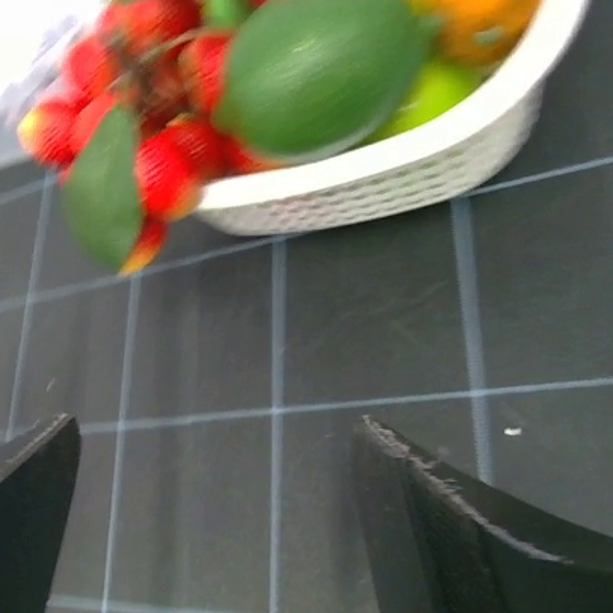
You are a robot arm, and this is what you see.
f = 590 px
[request] Which way should the wrist shift in the image, left or right, to go from hovering above the glossy green round fruit at (319,71) to hovering above the green leaf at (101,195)? Format: JSON
[reply] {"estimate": "left"}
[request] With x increasing rightward, is the step dx from the image centre to the green leaf positive? Format: JSON
[reply] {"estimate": "no"}
